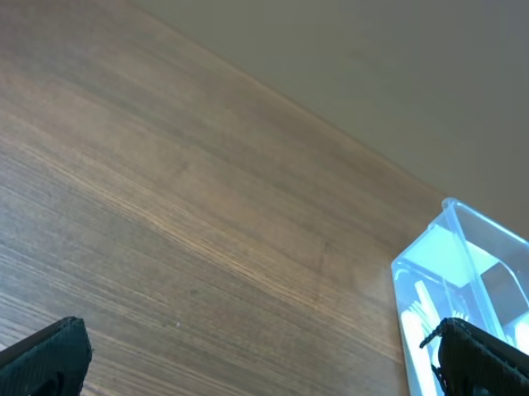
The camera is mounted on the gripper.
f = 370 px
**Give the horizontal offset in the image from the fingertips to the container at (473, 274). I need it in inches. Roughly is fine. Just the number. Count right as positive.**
+7

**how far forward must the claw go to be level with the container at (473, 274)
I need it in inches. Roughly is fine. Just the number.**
7

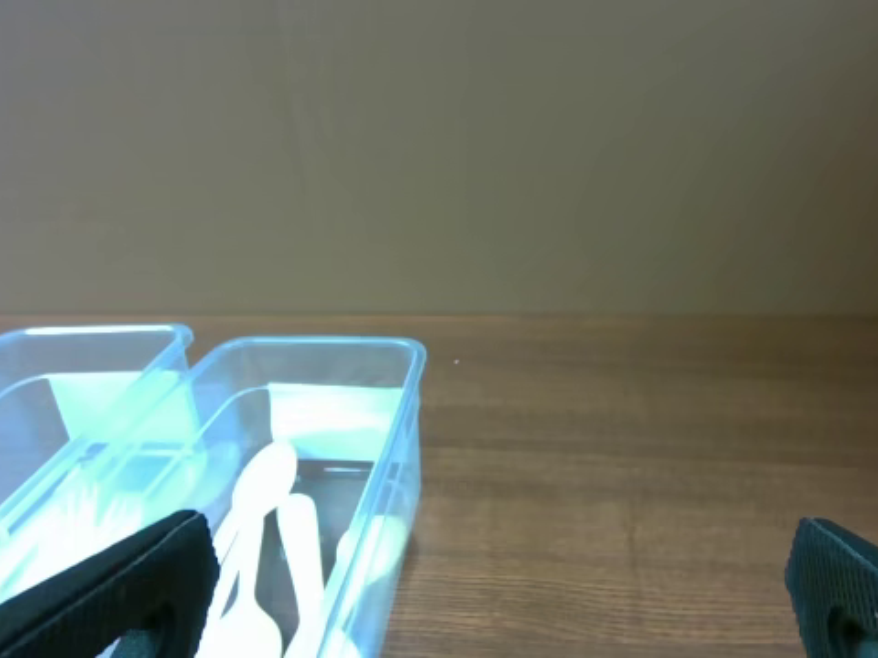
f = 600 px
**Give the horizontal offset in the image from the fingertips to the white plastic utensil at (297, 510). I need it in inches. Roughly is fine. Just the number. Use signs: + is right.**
-5

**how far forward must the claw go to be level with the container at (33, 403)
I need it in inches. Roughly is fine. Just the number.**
10

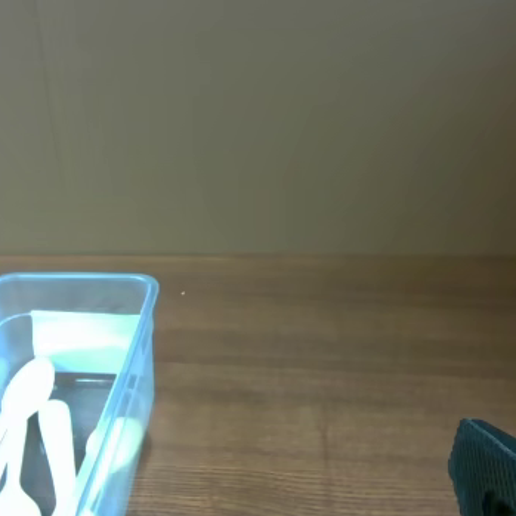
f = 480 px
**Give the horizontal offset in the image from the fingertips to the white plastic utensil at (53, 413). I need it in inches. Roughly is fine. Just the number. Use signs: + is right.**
-5

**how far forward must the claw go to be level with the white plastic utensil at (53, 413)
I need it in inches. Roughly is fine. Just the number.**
8

